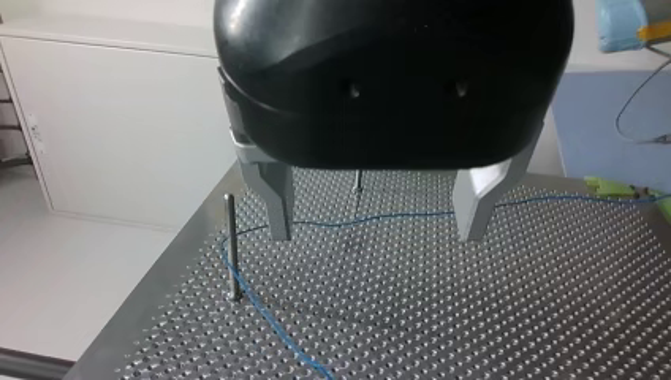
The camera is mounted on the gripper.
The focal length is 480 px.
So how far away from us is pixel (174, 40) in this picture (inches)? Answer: Roughly 58.7in
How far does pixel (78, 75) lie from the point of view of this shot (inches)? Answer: Roughly 61.3in
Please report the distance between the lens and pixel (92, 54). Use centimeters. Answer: Roughly 151.1cm
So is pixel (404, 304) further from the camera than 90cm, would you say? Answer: Nope
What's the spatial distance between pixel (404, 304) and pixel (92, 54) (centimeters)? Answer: Roughly 136.6cm
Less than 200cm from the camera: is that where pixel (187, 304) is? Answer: Yep
